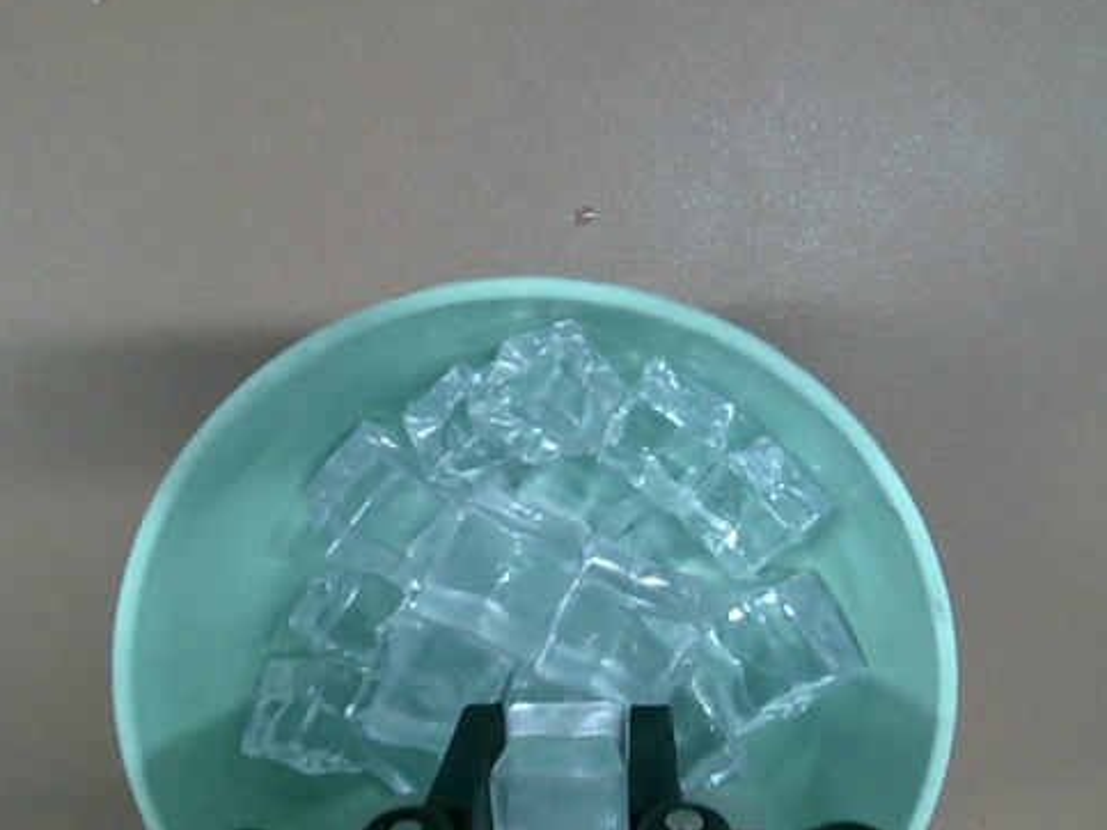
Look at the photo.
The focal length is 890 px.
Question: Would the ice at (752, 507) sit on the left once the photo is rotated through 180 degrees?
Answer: yes

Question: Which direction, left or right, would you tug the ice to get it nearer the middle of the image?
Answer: left

